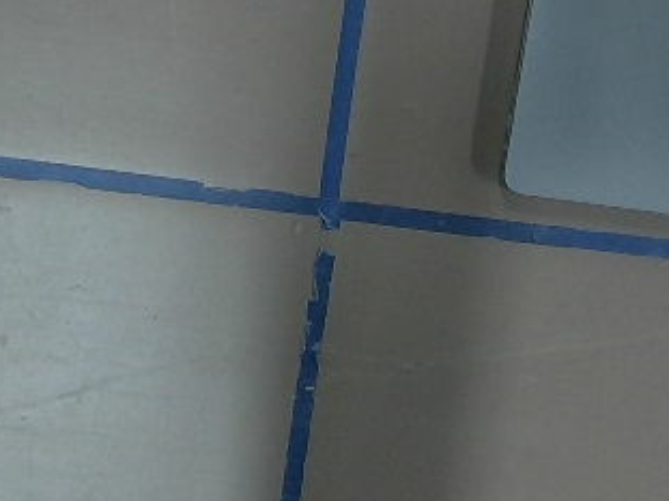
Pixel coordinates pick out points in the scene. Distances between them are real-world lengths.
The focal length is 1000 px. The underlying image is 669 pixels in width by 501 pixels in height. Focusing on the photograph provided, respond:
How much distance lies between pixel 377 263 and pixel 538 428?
0.392 feet

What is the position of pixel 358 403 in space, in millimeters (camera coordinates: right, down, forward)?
(11, 77, 512)

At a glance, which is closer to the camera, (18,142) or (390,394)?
(18,142)

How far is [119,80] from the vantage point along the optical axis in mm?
473

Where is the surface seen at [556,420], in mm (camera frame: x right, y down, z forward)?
(112, 86, 524)

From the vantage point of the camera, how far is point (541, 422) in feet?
1.717

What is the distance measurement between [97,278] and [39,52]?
114 millimetres

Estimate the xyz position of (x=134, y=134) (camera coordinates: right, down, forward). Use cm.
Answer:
(-9.7, -5.7, 47.8)

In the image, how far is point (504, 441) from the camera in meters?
0.523

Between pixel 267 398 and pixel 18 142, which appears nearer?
pixel 18 142

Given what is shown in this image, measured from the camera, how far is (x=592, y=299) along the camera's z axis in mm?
515

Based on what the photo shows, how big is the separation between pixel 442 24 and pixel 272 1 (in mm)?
83

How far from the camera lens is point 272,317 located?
50.0cm

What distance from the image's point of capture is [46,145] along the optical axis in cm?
47.4

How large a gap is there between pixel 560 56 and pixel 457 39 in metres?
0.050

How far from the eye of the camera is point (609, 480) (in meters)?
0.532

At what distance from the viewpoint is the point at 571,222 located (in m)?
0.507

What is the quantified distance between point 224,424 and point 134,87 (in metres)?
0.175

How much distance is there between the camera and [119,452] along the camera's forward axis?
0.504 m

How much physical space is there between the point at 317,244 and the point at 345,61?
0.091m

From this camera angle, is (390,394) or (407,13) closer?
(407,13)
